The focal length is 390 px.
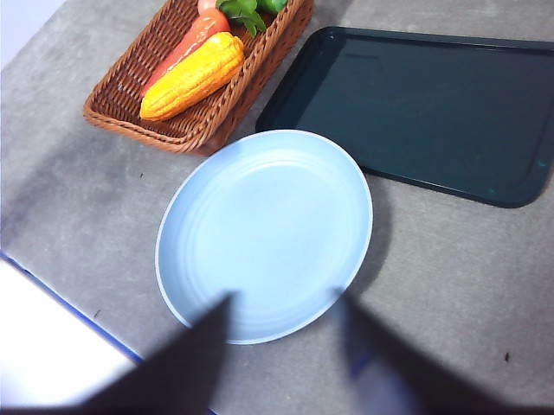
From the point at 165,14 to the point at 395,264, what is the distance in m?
0.42

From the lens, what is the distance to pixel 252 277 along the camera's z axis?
33.7 centimetres

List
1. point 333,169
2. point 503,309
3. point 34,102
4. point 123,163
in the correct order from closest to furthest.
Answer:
point 503,309, point 333,169, point 123,163, point 34,102

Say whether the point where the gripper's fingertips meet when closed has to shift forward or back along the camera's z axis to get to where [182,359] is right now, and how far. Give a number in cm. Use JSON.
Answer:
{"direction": "back", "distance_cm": 4.1}

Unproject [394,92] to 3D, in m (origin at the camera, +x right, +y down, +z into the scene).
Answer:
(0.105, -0.109, 0.374)

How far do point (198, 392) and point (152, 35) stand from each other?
19.64 inches

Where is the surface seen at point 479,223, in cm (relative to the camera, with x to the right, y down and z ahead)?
(14.6, 1.3, 29.3)

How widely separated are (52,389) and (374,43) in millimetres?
461

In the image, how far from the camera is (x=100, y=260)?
412 millimetres

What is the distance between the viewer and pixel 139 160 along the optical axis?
46.6 cm

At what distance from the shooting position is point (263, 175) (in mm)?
385

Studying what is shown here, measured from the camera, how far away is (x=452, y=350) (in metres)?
0.26

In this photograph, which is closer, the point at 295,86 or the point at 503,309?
the point at 503,309

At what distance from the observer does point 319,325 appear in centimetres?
29.9

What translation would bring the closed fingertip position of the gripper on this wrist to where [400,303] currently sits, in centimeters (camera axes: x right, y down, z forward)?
(8.4, 4.2, 16.3)

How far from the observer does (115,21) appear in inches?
25.89

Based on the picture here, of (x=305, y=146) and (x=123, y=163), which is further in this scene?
(x=123, y=163)

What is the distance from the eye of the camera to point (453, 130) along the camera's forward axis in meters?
0.33

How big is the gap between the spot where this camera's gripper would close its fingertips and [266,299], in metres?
0.20

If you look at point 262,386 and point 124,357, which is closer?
point 262,386

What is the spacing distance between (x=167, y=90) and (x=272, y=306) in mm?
271

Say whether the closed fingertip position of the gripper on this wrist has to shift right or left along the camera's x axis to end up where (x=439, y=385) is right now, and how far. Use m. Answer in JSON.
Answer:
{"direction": "right", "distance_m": 0.027}

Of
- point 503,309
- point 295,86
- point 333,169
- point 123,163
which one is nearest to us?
point 503,309

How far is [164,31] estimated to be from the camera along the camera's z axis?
0.50m

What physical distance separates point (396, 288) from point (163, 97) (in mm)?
320

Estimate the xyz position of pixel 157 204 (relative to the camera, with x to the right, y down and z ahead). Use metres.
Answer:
(-0.137, -0.002, 0.422)

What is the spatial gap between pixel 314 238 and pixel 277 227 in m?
0.04
